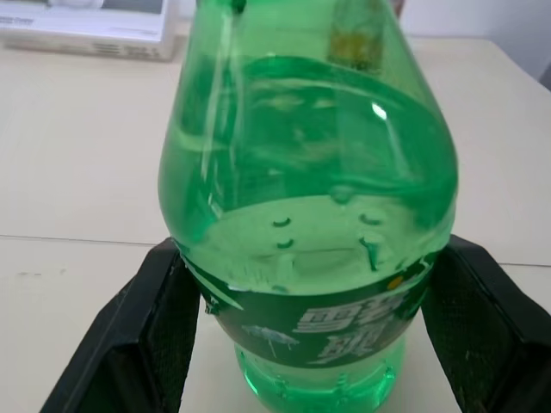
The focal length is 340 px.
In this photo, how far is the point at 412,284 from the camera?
6.8cm

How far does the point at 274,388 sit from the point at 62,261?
0.455 ft

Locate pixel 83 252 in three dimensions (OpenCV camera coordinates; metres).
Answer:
(-0.102, 0.025, 0.184)

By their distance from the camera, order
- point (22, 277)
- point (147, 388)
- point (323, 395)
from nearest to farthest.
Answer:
1. point (147, 388)
2. point (323, 395)
3. point (22, 277)

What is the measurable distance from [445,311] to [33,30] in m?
0.448

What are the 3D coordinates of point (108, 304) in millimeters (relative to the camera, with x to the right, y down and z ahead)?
(-31, 19, 64)

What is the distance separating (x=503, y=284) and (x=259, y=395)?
7.9 cm

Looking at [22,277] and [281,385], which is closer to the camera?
[281,385]

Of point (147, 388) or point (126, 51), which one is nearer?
point (147, 388)

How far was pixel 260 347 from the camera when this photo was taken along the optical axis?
2.91 inches

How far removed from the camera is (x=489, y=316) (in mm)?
63

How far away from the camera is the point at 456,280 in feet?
0.235

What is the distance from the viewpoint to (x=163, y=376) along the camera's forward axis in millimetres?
65

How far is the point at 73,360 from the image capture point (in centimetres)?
5.8

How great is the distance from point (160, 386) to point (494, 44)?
0.593 m

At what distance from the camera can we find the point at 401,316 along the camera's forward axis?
0.073 meters

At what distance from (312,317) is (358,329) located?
11 mm

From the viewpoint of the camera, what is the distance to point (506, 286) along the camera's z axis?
0.066m

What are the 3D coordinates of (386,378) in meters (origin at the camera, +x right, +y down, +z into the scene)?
(0.037, 0.056, 0.110)

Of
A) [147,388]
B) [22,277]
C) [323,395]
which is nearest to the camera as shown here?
[147,388]

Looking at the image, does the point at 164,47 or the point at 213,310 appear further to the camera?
the point at 164,47

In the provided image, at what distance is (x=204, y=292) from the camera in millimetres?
70
